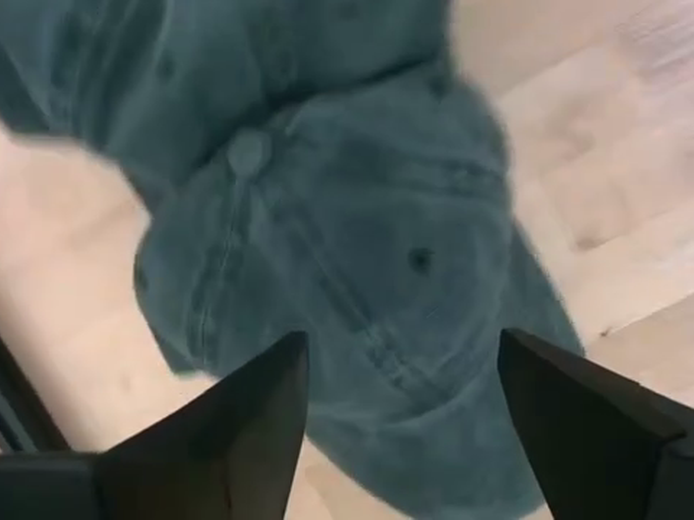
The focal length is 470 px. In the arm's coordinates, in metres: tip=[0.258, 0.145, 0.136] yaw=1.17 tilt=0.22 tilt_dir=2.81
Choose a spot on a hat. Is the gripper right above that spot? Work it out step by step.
Hat: at (366, 275)
Where the gripper would land: (387, 300)
Gap right in the image ~ -0.007 m
Gap up in the image ~ 0.009 m
Image right, in the arm's axes = (cos(yaw), sin(yaw)) = (cos(1.17), sin(1.17)) = (0.390, 0.921)
Image up, in the arm's axes = (-sin(yaw), cos(yaw)) = (-0.921, 0.390)
Move = gap right * image right + gap up * image up = -0.007 * (0.390, 0.921) + 0.009 * (-0.921, 0.390) = (-0.011, -0.003) m
New position = tip + move = (0.258, 0.145) + (-0.011, -0.003) = (0.247, 0.142) m
Length of the move = sqrt((-0.011)**2 + (-0.003)**2) = 0.011 m
Lined up (within 0.02 m)? 0.011 < 0.02, so yes
